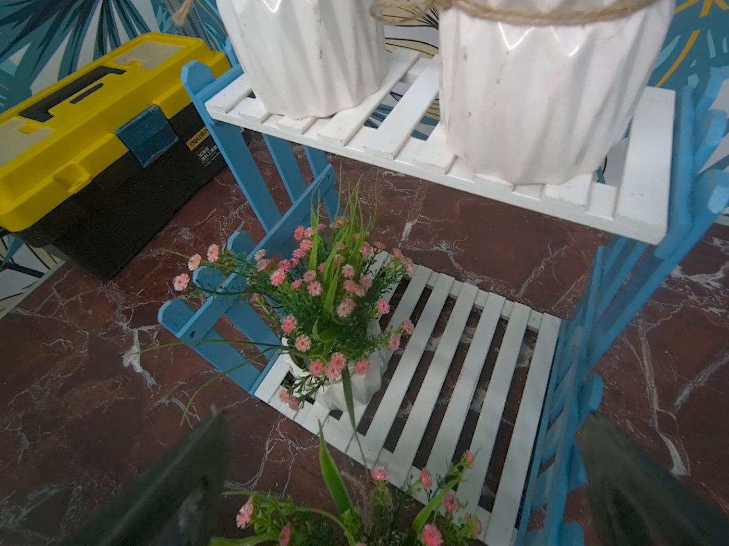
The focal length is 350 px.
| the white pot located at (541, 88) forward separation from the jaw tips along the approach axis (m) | 0.074 |
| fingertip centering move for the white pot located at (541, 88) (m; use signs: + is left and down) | -0.049, -0.074 |
